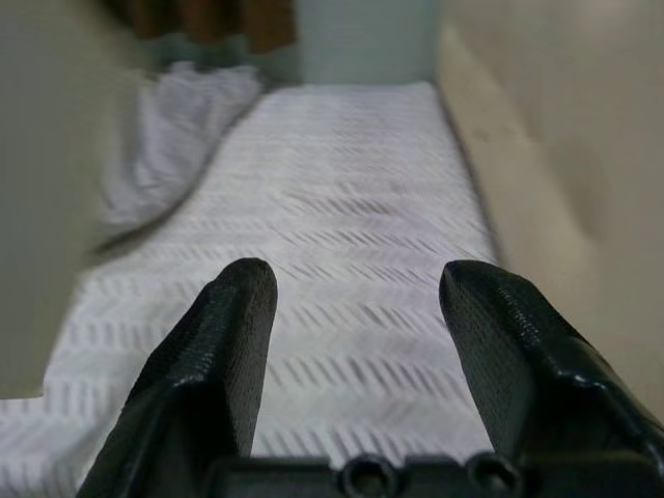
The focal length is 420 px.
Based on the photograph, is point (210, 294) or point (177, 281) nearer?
point (210, 294)

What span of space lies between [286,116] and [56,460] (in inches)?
27.84

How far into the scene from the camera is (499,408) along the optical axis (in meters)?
0.072

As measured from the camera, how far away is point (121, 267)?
51.9cm

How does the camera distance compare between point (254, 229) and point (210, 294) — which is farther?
point (254, 229)

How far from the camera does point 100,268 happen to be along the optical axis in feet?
1.659

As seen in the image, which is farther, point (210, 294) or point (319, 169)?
point (319, 169)

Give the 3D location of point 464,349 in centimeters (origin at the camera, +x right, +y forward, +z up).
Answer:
(2.8, 8.8, -2.2)

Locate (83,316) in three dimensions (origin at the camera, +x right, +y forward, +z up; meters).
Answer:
(-0.273, 0.460, -0.078)

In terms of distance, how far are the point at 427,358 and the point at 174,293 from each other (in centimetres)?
29.2

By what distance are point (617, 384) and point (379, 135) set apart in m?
0.780

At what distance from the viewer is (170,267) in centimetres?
52.4

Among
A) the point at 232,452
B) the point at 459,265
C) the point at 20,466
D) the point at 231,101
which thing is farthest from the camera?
the point at 231,101

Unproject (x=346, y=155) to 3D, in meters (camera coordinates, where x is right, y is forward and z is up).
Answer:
(0.025, 0.752, 0.162)

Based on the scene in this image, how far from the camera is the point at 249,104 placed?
0.880 m

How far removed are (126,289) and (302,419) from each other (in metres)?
0.268

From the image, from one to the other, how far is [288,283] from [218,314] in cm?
42.5

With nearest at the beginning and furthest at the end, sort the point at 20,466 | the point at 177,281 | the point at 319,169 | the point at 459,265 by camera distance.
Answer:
the point at 459,265 → the point at 20,466 → the point at 177,281 → the point at 319,169

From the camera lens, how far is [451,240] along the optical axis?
54.8 centimetres

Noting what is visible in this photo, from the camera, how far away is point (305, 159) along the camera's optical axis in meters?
0.745

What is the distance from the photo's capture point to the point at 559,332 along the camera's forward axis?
0.216 feet

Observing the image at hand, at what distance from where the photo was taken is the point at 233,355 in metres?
0.065

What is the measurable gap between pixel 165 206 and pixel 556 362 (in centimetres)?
59.2
